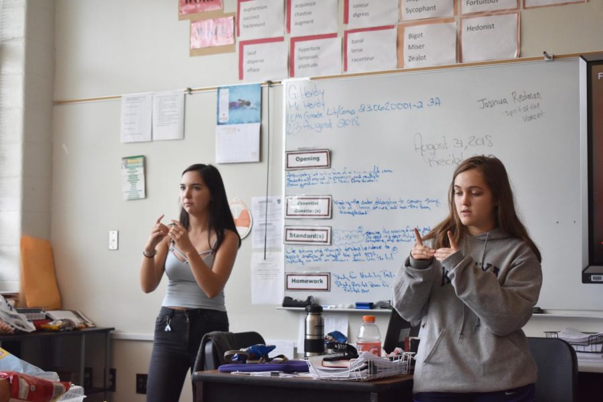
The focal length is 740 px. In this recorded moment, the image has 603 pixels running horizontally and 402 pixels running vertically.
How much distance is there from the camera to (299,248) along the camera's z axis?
4008mm

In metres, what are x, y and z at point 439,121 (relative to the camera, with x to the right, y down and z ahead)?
(0.71, -0.41, 3.78)

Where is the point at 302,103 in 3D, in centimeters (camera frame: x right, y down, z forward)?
(1, -54, 406)

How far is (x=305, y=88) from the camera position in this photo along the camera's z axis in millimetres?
4070

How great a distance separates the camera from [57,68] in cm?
474

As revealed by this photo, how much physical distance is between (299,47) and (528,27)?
1.23 m

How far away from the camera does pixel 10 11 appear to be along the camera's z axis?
4.59m

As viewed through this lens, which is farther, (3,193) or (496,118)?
(3,193)

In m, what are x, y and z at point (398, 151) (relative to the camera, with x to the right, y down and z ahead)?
(0.51, -0.26, 3.85)

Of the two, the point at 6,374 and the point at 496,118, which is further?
the point at 496,118

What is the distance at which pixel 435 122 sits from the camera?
3.79 meters

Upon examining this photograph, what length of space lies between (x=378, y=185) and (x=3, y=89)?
2441mm

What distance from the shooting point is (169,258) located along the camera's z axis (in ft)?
9.93

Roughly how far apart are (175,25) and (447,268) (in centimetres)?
307

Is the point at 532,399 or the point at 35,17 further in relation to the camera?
the point at 35,17

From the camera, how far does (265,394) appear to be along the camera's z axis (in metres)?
2.00

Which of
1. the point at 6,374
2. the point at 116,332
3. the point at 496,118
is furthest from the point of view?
the point at 116,332

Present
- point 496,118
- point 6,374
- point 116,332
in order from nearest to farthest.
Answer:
point 6,374
point 496,118
point 116,332

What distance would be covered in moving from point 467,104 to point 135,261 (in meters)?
2.16

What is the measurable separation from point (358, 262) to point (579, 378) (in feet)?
4.44

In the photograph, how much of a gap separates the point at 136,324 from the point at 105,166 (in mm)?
996

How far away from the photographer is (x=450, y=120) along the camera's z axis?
3.76m

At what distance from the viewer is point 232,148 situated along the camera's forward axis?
422 cm
